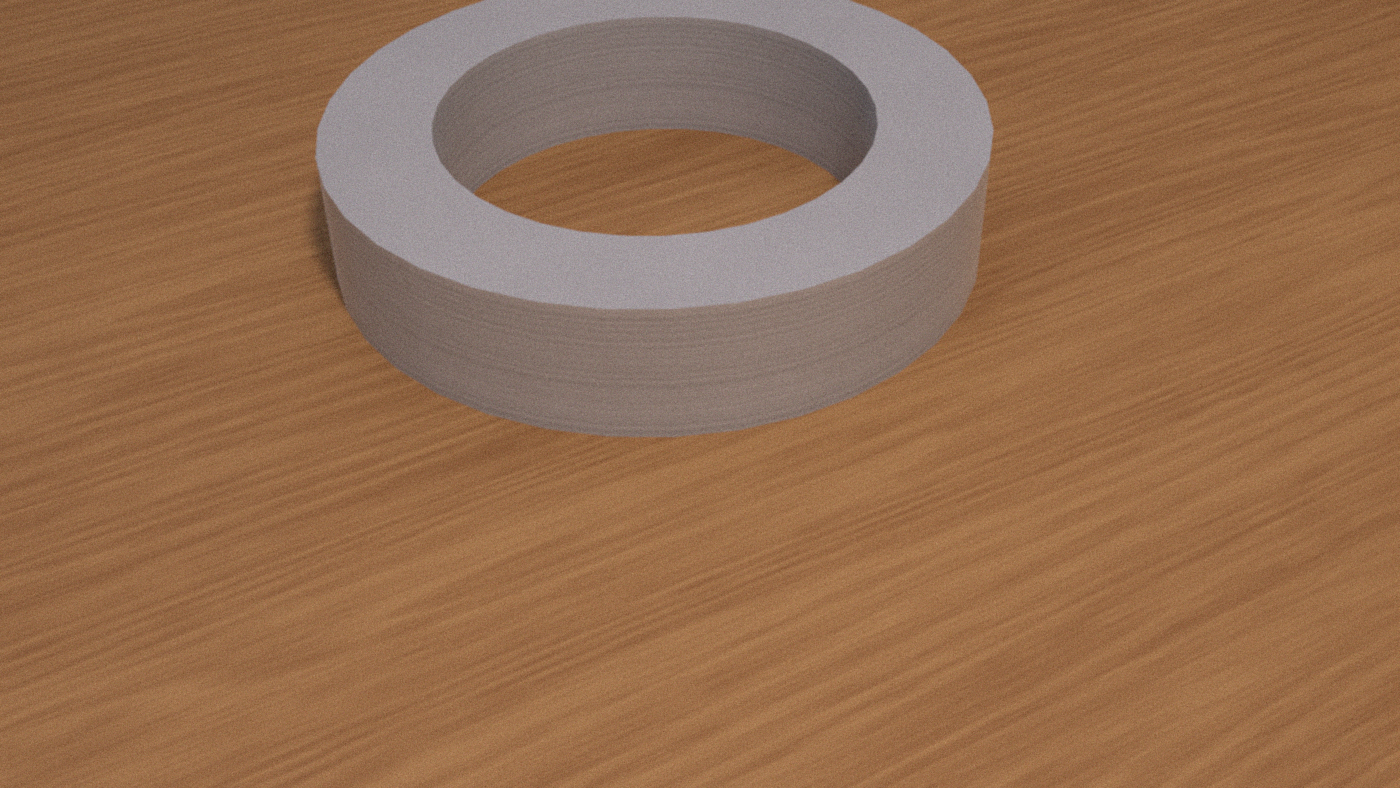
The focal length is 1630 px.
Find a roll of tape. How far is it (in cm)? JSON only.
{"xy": [655, 299], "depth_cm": 23.6}
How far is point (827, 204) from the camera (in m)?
0.26
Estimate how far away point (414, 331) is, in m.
0.25
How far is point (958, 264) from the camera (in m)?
0.26
